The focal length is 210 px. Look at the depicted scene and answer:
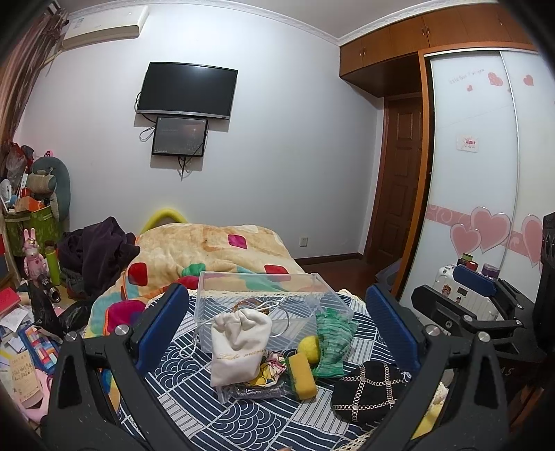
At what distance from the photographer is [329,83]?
1.778 m

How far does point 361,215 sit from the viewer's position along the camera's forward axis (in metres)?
2.421

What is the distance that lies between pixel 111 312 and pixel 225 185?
4.433ft

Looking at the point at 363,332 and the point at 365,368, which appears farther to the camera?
the point at 363,332

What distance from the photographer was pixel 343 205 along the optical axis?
225.0 centimetres

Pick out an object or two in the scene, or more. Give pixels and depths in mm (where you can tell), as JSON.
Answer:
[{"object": "clear plastic box", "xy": [263, 298]}, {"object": "white drawstring pouch", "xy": [239, 347], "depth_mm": 229}, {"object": "yellow ball", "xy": [310, 347], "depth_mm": 288}, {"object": "yellow sponge", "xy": [304, 374], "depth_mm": 229}]

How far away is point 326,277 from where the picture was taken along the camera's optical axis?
1.996 meters

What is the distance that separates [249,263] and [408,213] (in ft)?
5.972

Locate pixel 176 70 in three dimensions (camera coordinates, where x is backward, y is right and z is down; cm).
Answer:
(-115.2, -76.3, -115.2)

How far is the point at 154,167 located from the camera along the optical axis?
136.9cm

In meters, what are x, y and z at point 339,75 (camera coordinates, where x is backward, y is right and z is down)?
(-1.799, 0.648, -1.574)

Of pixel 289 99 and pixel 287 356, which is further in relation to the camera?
pixel 289 99

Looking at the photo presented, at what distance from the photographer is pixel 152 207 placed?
1441 millimetres

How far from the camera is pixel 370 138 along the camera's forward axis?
2.178 metres

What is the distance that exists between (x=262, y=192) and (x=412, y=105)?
1.882m

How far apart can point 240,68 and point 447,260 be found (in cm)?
208.6

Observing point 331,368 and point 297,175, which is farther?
point 297,175

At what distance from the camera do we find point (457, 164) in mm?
940
